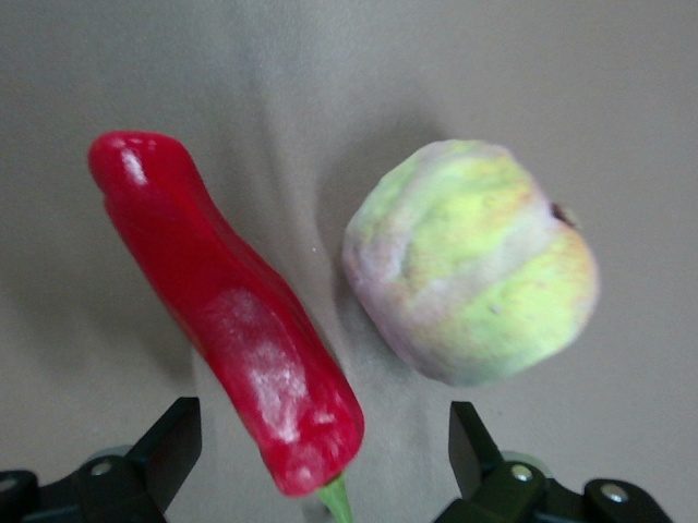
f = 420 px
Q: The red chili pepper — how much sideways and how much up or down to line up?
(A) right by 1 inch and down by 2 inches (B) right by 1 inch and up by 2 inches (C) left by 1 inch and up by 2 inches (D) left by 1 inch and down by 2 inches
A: C
